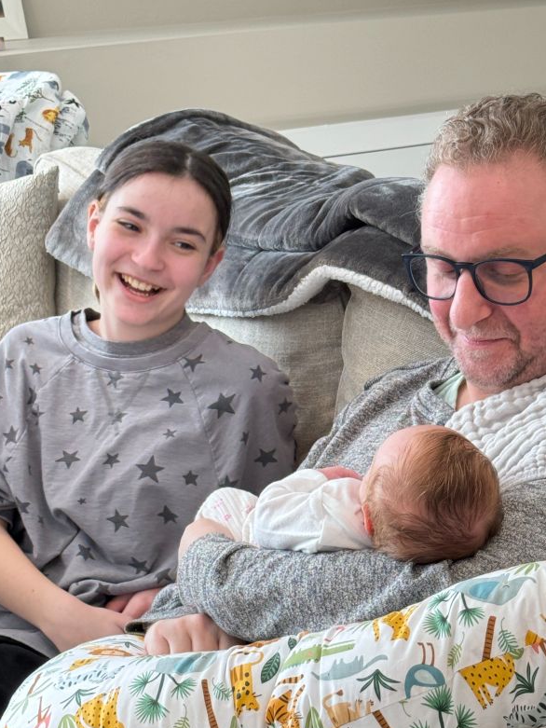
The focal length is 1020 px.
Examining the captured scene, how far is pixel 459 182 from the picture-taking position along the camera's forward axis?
129 cm

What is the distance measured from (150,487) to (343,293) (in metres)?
0.58

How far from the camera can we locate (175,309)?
5.61ft

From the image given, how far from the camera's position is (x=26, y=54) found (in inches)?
144

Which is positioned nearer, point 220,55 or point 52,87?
point 52,87

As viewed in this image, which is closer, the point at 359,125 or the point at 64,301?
the point at 64,301

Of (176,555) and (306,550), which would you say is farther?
(176,555)

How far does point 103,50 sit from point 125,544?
2582mm

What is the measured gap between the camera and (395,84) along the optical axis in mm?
4133

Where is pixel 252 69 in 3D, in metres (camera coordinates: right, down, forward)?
(-0.08, -1.13, 3.94)

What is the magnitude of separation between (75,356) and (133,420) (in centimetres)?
18

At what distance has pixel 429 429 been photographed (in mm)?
1148

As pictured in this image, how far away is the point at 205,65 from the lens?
3.88 meters

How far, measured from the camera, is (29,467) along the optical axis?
5.50 ft

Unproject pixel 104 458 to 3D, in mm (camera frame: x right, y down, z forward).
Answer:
(-269, 150, 1637)

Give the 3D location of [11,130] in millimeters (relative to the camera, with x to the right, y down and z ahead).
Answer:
(-784, -699, 3077)

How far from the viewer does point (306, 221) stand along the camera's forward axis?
1965 millimetres

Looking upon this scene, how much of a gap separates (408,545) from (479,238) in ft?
1.30

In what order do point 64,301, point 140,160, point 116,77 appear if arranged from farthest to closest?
1. point 116,77
2. point 64,301
3. point 140,160

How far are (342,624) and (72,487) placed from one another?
0.72 m

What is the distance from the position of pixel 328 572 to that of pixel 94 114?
303 cm

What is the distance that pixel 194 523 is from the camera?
1358 mm

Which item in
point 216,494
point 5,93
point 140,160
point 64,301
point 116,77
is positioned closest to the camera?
point 216,494
